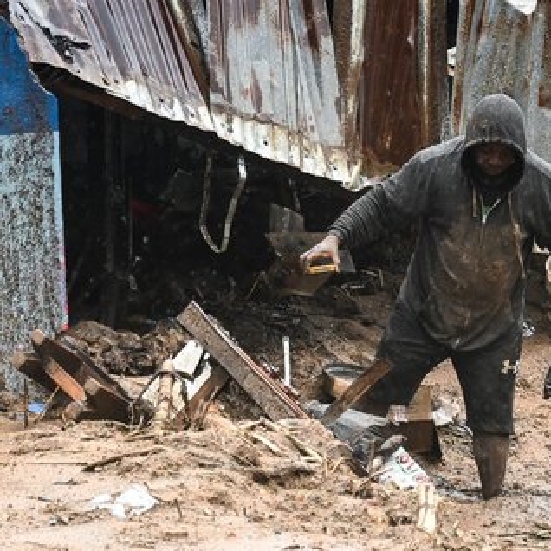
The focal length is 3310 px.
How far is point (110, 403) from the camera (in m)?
15.706
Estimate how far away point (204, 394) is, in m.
16.157
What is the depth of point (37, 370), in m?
16.185
